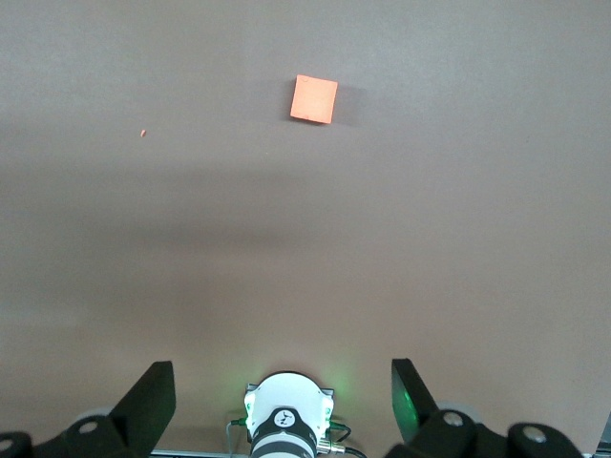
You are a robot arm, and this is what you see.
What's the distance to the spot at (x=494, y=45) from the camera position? About 56.7 centimetres
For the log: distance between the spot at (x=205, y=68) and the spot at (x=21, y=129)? About 34.9 centimetres
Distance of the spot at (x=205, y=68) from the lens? About 59.6 centimetres
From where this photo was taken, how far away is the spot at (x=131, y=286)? About 73.0 centimetres
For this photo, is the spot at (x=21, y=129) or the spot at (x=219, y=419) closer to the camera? The spot at (x=21, y=129)
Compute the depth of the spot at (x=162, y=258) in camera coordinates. About 70.6 centimetres
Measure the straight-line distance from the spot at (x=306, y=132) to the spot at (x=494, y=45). About 31.9 centimetres
